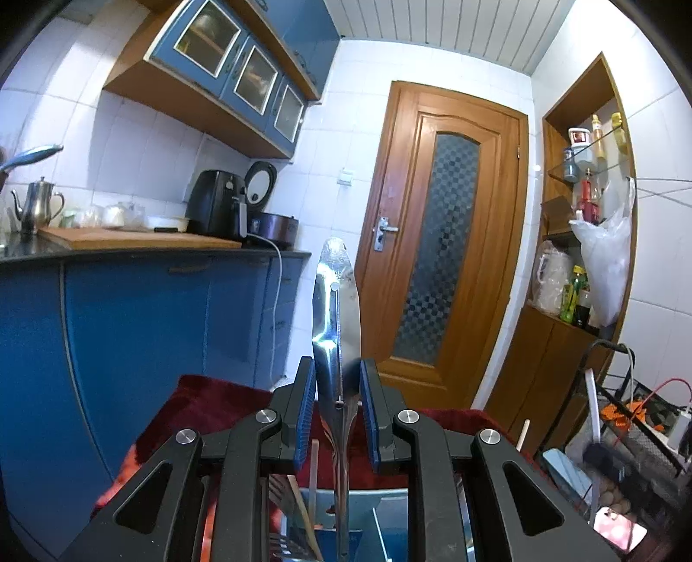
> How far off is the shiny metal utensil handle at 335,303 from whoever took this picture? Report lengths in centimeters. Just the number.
12.3
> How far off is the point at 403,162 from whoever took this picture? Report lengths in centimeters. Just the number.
126.7
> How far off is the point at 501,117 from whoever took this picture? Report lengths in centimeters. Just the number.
109.6
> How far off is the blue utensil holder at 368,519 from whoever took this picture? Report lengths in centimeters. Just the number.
15.0
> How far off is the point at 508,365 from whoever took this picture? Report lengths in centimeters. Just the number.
110.5
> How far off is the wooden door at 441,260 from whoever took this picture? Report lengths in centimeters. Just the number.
130.7
